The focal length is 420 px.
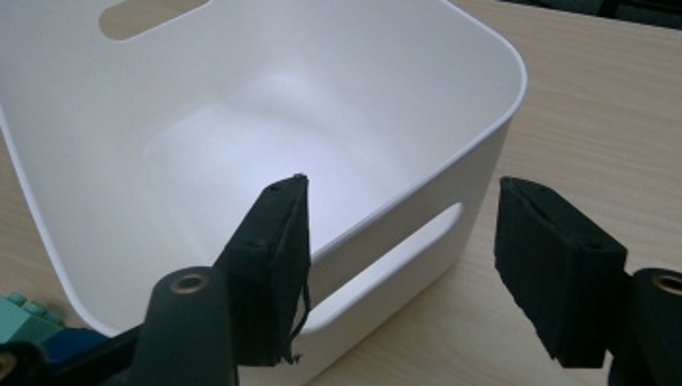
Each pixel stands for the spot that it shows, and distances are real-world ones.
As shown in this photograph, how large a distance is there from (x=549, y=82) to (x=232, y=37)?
27.0cm

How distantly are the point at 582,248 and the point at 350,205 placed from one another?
0.230 m

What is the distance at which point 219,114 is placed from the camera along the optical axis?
1.134 feet

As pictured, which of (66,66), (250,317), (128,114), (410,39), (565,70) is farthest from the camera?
(565,70)

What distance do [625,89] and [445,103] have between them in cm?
21.0

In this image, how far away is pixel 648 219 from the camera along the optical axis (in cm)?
27.4

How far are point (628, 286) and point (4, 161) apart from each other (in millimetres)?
456

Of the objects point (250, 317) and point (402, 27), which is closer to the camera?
point (250, 317)

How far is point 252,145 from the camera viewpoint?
33.0 cm

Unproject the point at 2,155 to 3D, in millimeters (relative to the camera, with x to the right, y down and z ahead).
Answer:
(-292, -33, 378)

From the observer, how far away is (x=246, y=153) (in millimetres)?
327

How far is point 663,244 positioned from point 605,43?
0.210m

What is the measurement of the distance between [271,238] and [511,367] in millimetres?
216

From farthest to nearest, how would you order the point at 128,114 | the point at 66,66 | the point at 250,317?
the point at 128,114
the point at 66,66
the point at 250,317

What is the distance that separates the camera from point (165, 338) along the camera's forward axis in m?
0.056

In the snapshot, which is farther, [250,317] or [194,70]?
[194,70]

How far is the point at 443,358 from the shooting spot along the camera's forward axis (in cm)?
24.4

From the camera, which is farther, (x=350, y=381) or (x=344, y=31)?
(x=344, y=31)

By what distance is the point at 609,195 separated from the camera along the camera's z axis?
28.8 cm

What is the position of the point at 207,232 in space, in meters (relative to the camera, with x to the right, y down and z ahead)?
(-0.089, 0.027, 0.290)

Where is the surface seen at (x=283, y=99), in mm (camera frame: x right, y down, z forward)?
(-47, -78, 349)

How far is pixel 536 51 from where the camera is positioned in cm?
37.8

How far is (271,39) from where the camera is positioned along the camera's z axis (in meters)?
0.335
